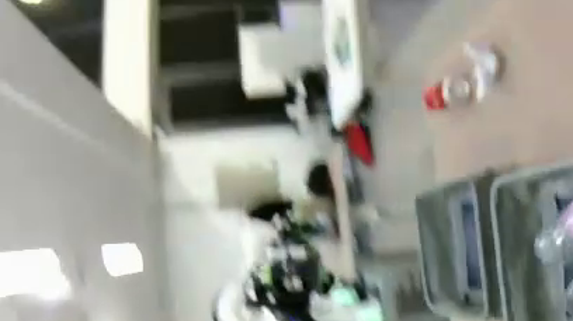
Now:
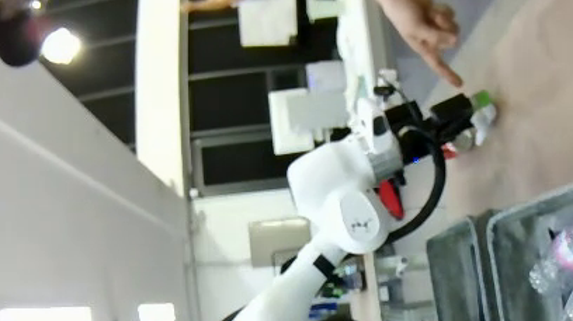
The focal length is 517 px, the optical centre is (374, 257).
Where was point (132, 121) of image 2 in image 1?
[100, 57]
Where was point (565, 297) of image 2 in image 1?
[570, 268]
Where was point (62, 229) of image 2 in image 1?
[28, 172]
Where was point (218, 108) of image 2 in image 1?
[187, 43]
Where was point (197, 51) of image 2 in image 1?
out of view
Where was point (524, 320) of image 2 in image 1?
[523, 288]
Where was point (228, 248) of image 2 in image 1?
[194, 189]
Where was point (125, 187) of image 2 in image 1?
[92, 127]
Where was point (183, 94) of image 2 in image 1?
[152, 29]
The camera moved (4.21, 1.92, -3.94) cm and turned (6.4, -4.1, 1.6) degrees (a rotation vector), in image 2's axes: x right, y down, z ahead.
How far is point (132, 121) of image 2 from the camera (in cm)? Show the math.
In image 1: (100, 57)
Lens distortion: too large to triangulate
Estimated depth ≈ 521.3 cm
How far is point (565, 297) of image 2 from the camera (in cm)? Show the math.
In image 1: (570, 268)
Lens distortion: too large to triangulate
Estimated depth ≈ 62.6 cm
